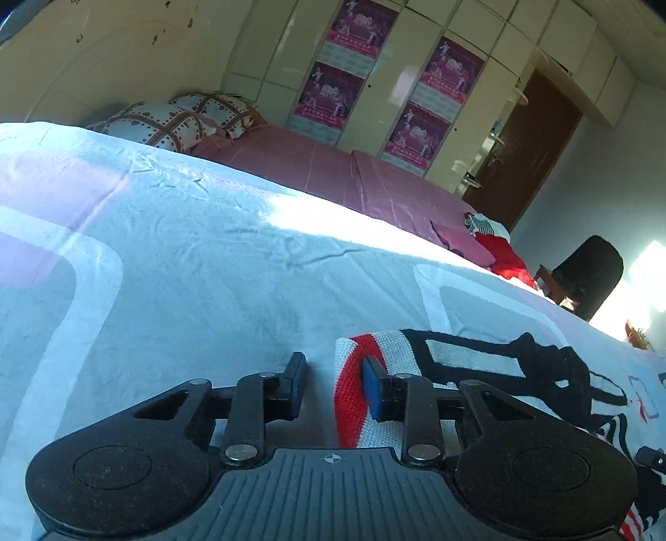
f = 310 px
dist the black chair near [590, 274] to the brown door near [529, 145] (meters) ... 1.49
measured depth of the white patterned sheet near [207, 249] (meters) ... 0.16
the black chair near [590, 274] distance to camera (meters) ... 2.04
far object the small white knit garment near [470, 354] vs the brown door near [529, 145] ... brown door
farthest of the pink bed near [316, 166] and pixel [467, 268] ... pink bed near [316, 166]
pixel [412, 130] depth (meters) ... 2.14
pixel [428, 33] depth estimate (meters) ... 1.63
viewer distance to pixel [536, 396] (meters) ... 0.20
